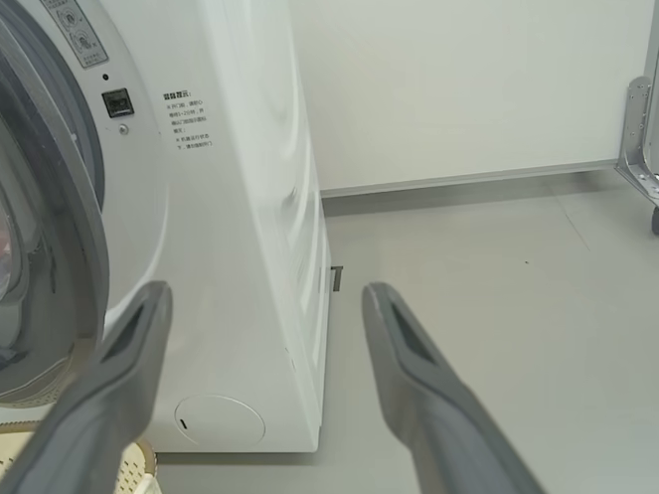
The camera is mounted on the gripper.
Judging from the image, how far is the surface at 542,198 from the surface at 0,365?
It's about 0.938 m.

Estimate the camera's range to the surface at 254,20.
Close to 0.407 m.

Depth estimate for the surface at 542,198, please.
Maybe 1.001 m.

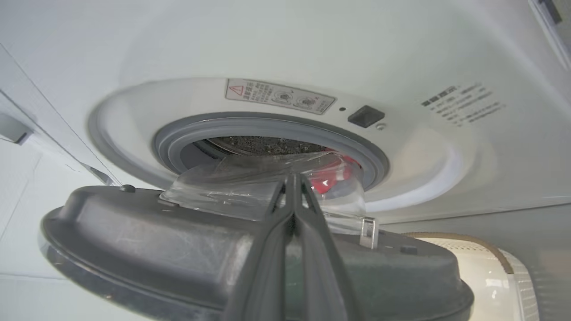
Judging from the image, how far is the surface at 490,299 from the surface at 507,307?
It's about 0.026 m.

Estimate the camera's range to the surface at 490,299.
Close to 0.373 m.

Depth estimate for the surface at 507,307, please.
Maybe 0.351 m.

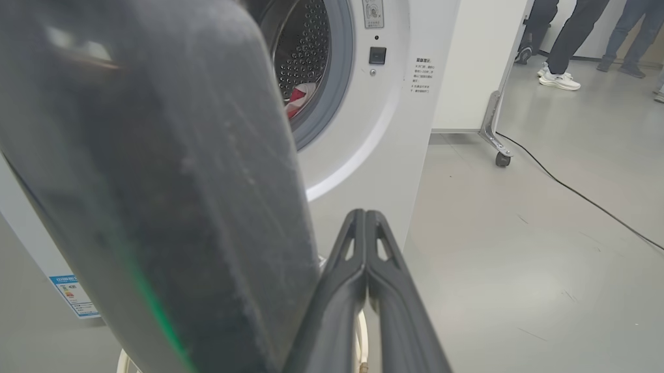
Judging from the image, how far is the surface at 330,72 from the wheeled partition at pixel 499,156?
It's about 0.858 m.

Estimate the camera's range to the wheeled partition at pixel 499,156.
Close to 1.013 m.

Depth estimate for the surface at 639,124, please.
Maybe 1.426 m.

